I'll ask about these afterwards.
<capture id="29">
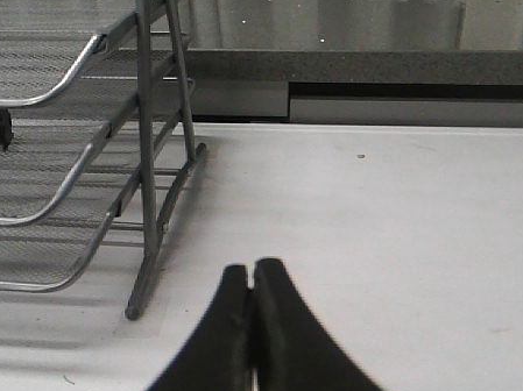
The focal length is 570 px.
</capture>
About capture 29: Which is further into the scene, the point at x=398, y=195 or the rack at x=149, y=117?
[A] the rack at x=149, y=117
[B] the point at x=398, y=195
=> B
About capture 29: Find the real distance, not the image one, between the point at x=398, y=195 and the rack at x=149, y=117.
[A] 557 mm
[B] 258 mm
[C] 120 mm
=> B
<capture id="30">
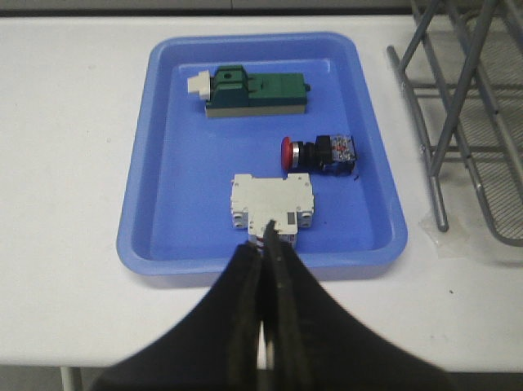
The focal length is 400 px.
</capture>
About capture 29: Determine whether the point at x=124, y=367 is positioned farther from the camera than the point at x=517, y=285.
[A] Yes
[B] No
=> B
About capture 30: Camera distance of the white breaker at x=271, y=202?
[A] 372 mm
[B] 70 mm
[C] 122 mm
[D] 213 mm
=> A
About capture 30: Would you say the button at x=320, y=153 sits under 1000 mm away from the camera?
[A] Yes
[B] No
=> A
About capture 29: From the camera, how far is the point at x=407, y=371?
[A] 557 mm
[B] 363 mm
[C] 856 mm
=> B
